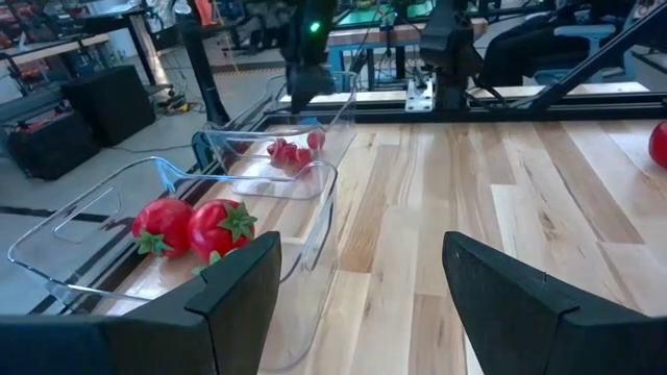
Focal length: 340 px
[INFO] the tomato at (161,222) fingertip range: 32.0 cm
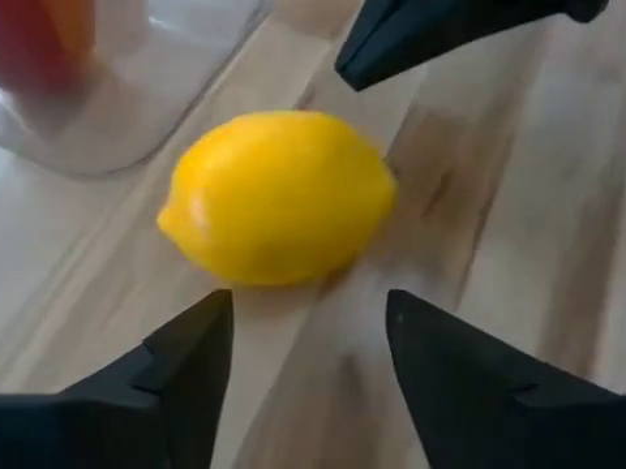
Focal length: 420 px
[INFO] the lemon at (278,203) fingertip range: 3.0 cm
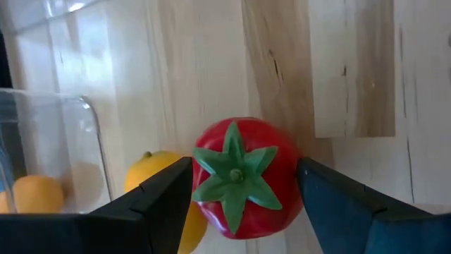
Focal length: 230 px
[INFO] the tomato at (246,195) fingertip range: 1.3 cm
